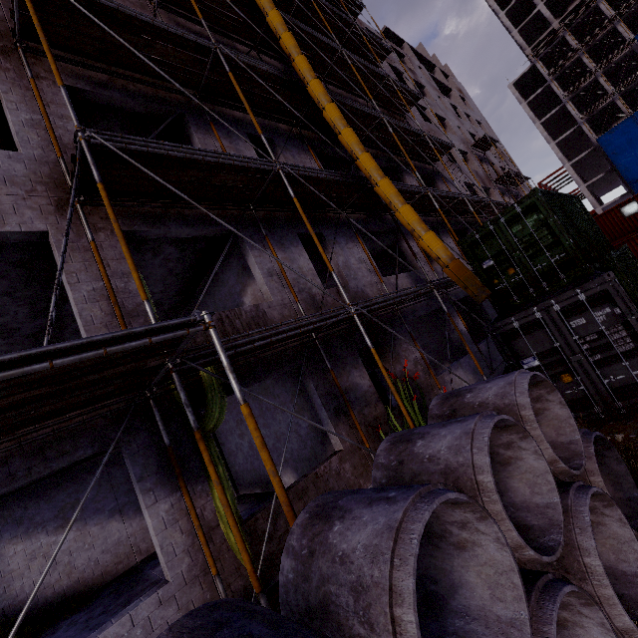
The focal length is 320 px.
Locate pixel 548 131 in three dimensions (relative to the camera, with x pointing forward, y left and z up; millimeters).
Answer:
(53656, -38649, 31607)

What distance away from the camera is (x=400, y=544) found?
1837 millimetres

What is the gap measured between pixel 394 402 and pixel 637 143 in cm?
5244

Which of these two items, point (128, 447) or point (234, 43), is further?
point (234, 43)

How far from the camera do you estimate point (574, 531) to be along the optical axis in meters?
2.79

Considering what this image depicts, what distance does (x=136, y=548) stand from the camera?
10.7m

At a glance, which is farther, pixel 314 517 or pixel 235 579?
pixel 235 579

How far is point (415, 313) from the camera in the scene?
11.9m

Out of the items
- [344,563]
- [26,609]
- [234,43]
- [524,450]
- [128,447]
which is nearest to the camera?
[344,563]

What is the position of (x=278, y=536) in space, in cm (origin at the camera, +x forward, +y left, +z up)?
(586, 74, -400)

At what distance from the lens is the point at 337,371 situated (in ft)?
27.7

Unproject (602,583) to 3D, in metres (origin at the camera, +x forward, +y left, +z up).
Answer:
(2.58, -2.29, -2.14)

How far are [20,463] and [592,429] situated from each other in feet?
31.1

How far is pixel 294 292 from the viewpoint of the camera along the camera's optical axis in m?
8.38

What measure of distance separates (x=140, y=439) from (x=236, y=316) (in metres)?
3.10

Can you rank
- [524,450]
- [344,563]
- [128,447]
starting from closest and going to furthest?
[344,563] → [524,450] → [128,447]

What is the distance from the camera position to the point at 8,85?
21.4ft

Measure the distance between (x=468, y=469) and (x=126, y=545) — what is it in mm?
12660

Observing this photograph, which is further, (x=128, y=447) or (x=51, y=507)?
(x=51, y=507)

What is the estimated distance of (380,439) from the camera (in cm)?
830

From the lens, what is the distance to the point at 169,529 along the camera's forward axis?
4980 mm

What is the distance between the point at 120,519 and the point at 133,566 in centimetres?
149

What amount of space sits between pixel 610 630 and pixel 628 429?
4.49 m
